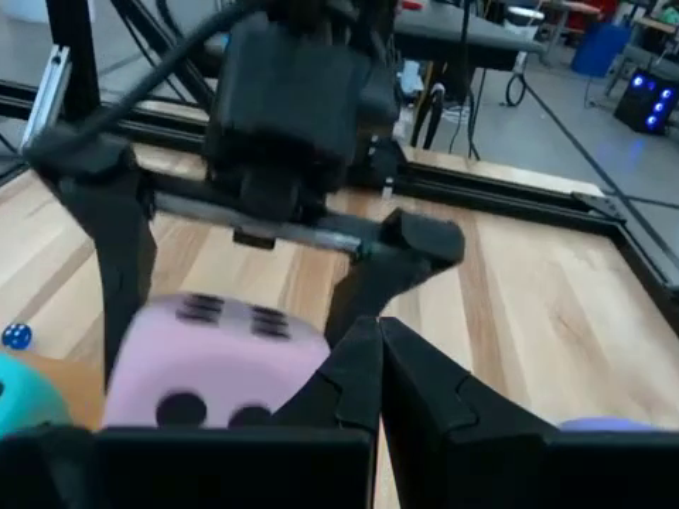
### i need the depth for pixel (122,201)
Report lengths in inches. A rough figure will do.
The depth is 7in.

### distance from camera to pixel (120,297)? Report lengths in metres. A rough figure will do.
The camera is 0.18m from pixel (120,297).

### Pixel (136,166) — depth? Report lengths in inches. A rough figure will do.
That's 7in.

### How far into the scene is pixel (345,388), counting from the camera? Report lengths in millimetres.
Pixel (345,388) sits about 68mm away.

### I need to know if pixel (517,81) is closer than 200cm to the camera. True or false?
False.

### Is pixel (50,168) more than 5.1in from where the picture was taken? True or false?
True.

